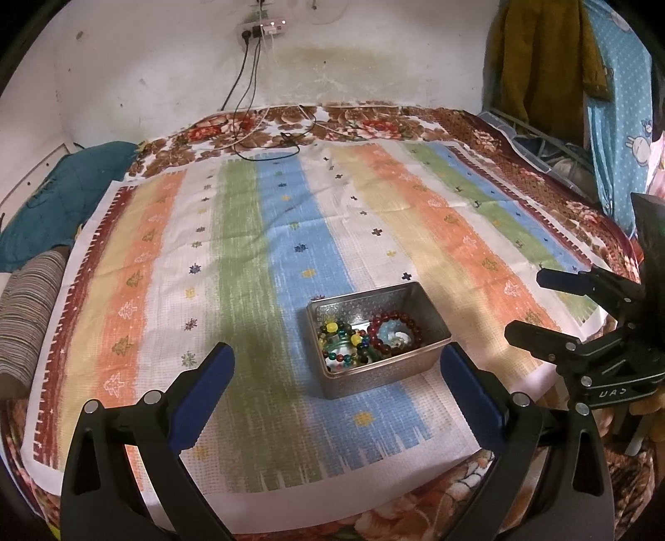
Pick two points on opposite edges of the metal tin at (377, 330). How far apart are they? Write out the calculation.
Real span ≈ 10.9 cm
Opposite edges: (369, 290), (388, 383)
Apparent span = √((388 - 369)² + (383 - 290)²) = 95 px
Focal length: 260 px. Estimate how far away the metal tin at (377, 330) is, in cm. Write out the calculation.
Distance from the camera = focal length × real span / apparent span = 260 × 10.9 / 95 = 29.8 cm
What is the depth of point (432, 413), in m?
0.24
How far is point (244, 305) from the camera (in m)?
0.34
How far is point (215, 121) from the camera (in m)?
0.81
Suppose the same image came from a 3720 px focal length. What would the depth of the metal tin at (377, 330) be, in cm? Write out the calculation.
Distance from the camera = focal length × real span / apparent span = 3720 × 10.9 / 95 = 426.8 cm
